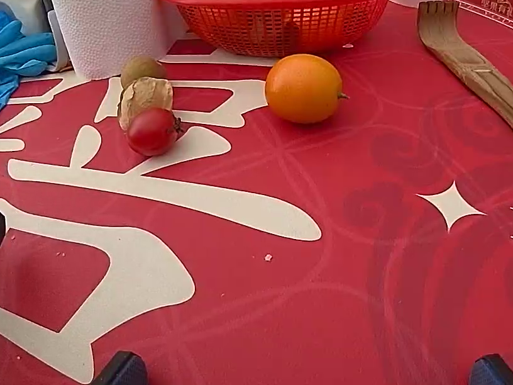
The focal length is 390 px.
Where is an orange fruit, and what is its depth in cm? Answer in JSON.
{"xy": [303, 85], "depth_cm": 16.1}
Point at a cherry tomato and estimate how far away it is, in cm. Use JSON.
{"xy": [153, 131], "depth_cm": 15.9}
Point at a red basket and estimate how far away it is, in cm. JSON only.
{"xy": [248, 26], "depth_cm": 19.1}
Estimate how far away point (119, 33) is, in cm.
20.2
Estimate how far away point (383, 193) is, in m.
0.157
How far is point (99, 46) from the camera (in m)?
0.204
